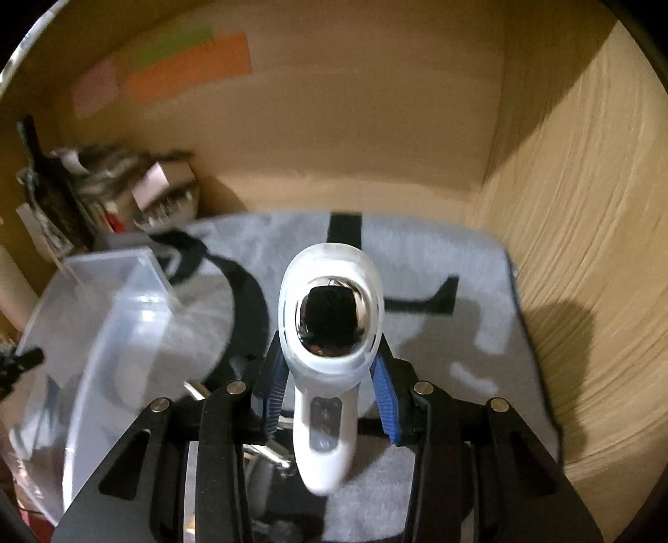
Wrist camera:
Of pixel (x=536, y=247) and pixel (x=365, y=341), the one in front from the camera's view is pixel (x=365, y=341).
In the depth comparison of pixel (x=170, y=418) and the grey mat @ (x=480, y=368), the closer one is pixel (x=170, y=418).
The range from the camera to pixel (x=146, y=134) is 28.8 centimetres.
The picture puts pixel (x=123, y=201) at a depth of 27.6 centimetres.
